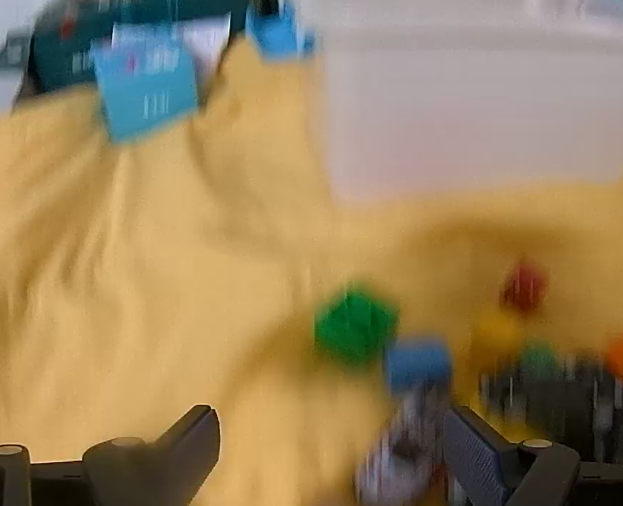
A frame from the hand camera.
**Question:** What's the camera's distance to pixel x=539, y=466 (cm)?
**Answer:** 8.5 cm

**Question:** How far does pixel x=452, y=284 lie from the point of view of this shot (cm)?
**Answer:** 29.8 cm

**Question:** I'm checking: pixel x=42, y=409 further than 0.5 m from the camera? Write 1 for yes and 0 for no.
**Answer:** 0

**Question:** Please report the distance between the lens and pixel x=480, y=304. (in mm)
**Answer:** 287 mm

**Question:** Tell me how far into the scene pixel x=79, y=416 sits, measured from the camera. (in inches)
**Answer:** 9.3 in

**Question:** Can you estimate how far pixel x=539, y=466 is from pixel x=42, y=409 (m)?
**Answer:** 0.236 m

